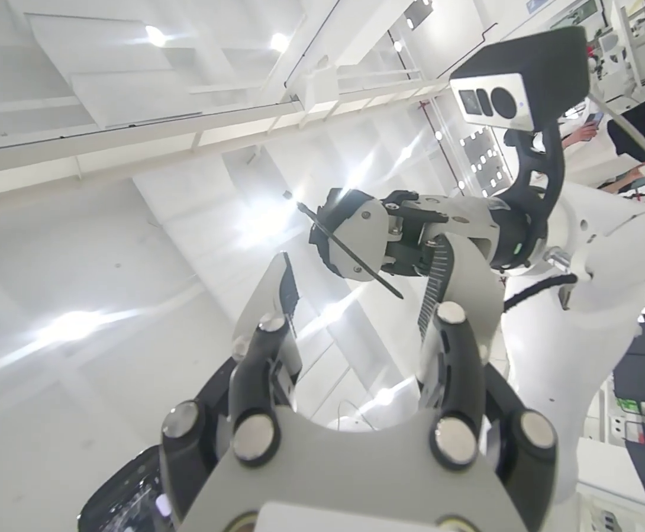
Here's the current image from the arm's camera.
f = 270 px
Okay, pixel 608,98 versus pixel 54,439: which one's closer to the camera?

pixel 608,98

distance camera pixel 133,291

14.0 ft

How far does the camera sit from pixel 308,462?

0.2 ft

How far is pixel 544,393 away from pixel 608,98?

8.8 ft

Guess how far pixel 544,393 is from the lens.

0.9 ft

